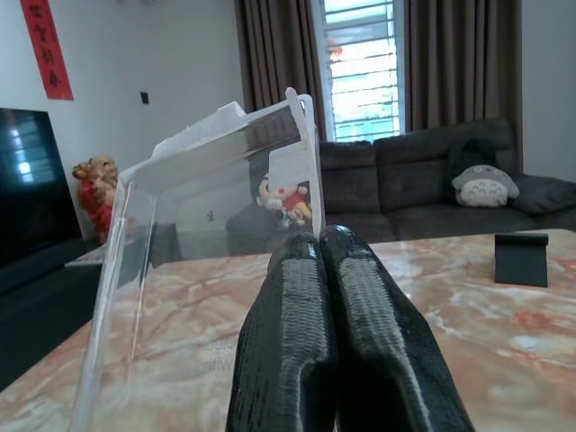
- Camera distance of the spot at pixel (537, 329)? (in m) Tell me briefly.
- 0.417 m, roughly.
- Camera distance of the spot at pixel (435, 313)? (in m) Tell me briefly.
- 0.478 m, roughly.
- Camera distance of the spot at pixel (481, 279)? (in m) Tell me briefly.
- 0.556 m, roughly.
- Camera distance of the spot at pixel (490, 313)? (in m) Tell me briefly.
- 0.462 m, roughly.
